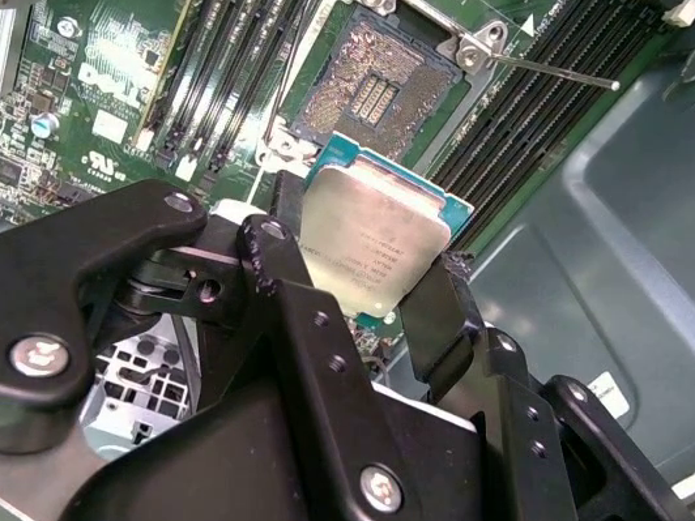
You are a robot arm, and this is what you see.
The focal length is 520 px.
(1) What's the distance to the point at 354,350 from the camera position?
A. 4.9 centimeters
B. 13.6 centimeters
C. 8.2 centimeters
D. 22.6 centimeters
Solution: C.
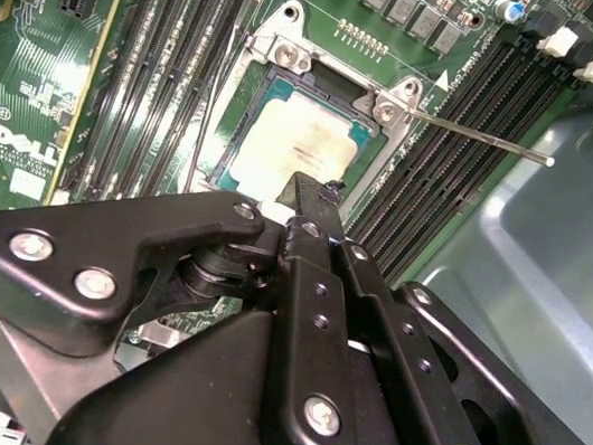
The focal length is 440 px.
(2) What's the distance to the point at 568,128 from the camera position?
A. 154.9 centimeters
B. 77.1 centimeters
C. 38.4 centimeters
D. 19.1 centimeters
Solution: D.
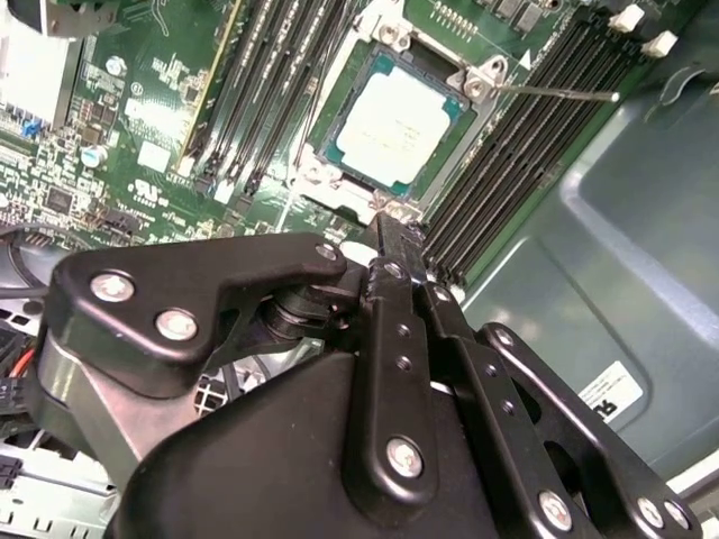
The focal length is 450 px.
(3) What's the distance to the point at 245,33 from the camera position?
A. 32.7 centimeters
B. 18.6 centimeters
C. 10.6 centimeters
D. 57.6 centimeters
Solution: B.
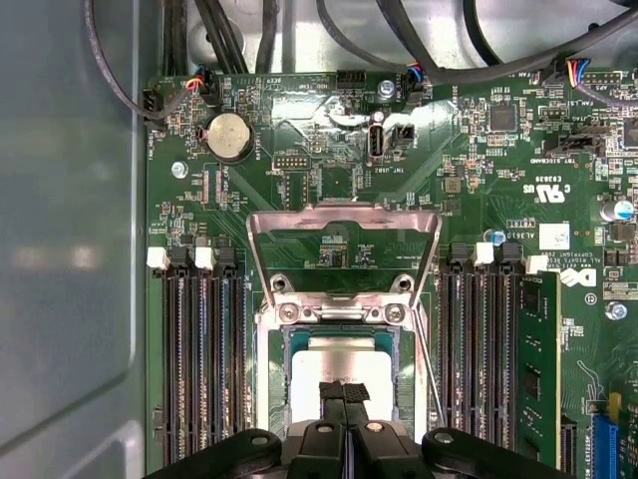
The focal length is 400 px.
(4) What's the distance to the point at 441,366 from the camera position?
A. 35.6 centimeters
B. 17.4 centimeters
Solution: B.
